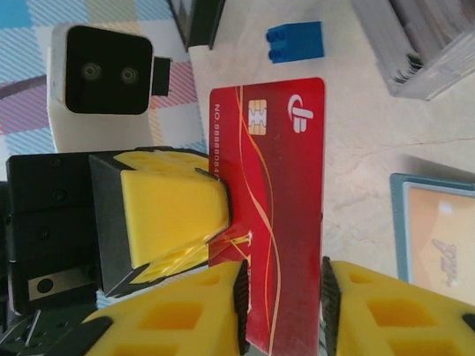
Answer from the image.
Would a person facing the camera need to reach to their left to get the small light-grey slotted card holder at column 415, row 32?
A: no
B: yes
B: yes
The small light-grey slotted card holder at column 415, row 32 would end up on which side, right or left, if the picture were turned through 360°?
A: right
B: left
A: right
